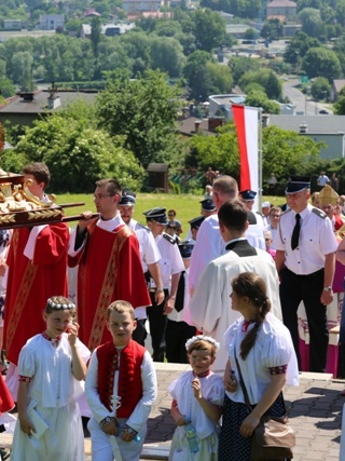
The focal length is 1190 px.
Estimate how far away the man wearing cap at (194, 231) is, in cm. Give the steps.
Endpoints: (203, 216), (192, 243)
Physical size ≈ 30.2 cm
Apparent size = √((203 − 192)² + (243 − 216)²) = 29 px
Depth = focal length × physical size / apparent size = 1190 × 30.2 / 29 = 1239.2 cm
